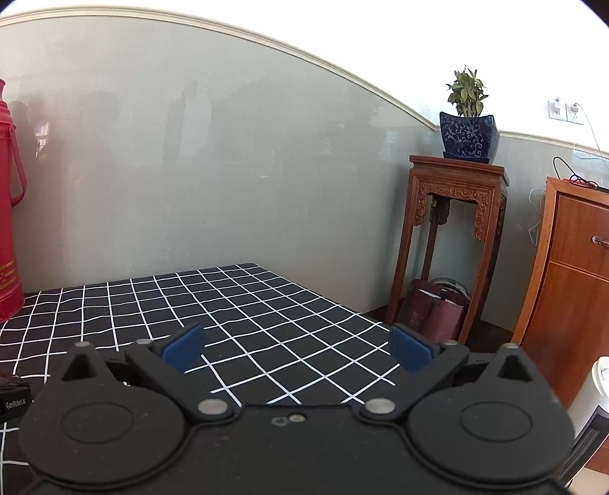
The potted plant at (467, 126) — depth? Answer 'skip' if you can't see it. 684 millimetres
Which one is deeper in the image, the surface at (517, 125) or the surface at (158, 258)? the surface at (517, 125)
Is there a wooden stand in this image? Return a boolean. true
